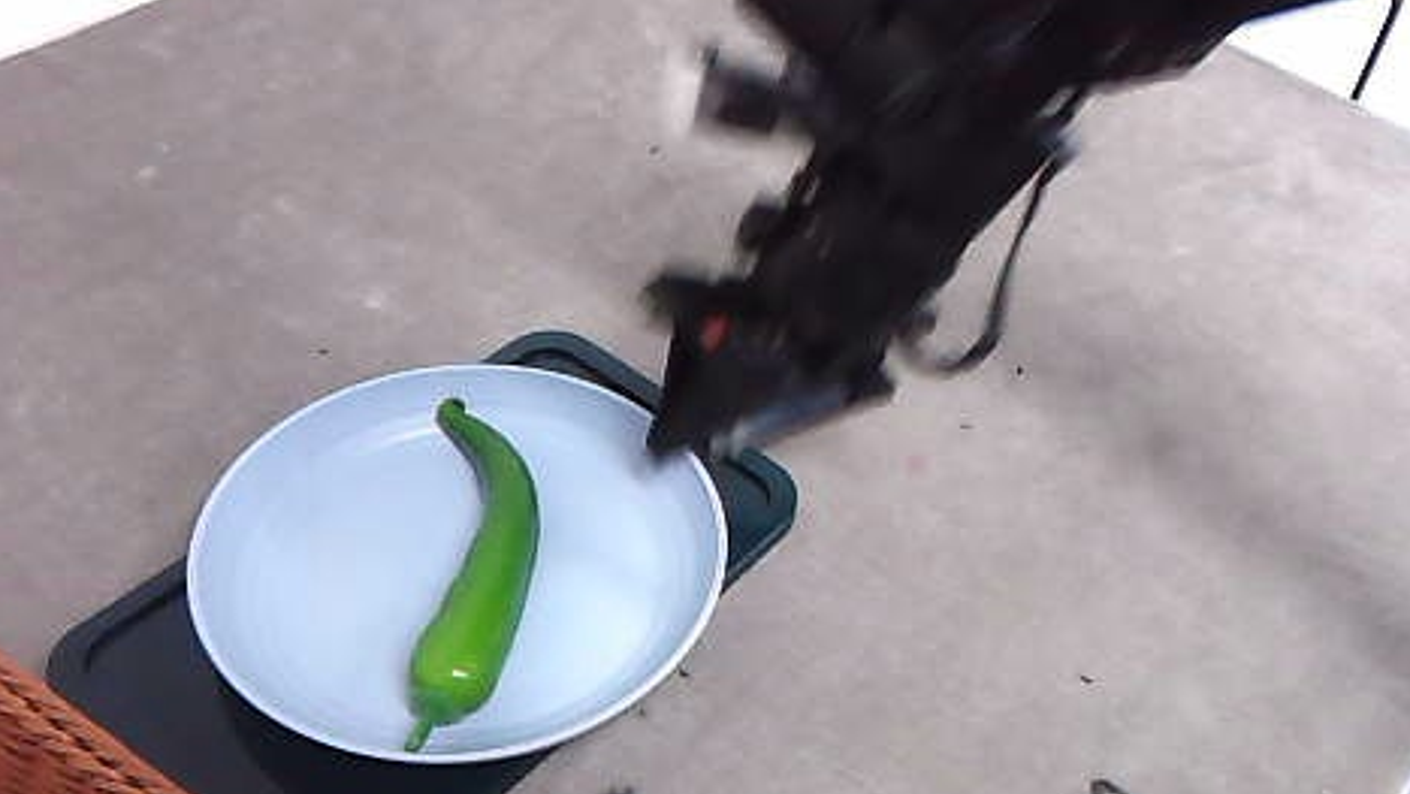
> If the glossy green elongated pepper seen at (460, 656) were slid straight up to the top edge of the photo, would it still be in the left half?
Yes.
> In normalised coordinates running from -1 at the left edge to +1 at the right edge, is the plate seen at (339, 523)'s horizontal coordinate positive or negative?
Negative.
